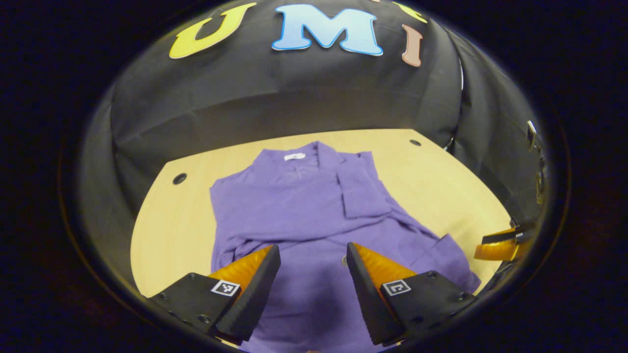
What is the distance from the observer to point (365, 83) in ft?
1.40

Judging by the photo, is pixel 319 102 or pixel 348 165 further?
pixel 319 102

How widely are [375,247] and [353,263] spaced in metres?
0.13

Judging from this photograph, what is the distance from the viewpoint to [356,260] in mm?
106

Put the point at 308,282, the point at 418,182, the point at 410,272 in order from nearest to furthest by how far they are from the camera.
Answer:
the point at 410,272 < the point at 308,282 < the point at 418,182

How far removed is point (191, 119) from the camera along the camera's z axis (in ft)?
1.27

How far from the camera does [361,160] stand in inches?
14.98

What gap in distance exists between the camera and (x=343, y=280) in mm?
174

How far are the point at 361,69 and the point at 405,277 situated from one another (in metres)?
0.60

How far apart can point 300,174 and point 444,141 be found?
2.974 ft

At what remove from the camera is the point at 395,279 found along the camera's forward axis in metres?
0.07

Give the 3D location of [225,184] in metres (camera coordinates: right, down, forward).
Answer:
(-0.202, 0.009, 0.323)

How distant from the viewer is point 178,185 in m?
0.33

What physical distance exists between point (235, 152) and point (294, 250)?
408 mm

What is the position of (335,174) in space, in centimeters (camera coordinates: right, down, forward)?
(4.6, -1.5, 33.1)

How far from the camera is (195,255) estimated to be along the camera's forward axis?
187 mm

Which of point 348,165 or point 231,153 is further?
point 231,153

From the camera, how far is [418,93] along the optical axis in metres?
0.48

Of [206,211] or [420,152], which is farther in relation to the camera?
[420,152]

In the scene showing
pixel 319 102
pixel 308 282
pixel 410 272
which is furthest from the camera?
pixel 319 102

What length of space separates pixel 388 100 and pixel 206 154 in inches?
28.52

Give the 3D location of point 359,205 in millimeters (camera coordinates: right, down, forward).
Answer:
(79, 48, 256)

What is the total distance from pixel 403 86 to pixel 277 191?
64.5cm
